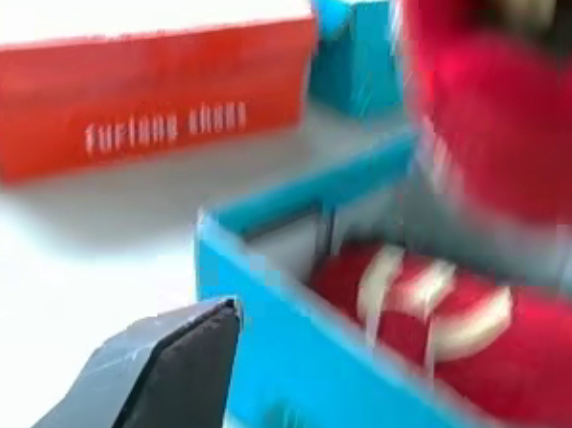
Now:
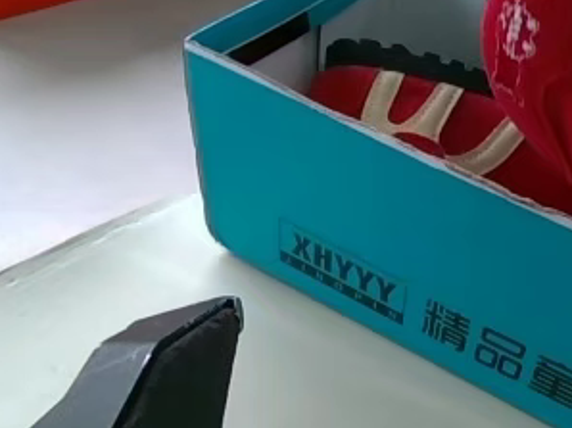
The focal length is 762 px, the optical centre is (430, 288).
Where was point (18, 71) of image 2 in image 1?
[45, 233]
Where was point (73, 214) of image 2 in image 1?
hidden
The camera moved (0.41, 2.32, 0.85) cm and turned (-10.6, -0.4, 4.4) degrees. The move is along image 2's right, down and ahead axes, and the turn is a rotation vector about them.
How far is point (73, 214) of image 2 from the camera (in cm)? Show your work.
In image 1: hidden, so can't triangulate
Depth ~ 31.2 cm
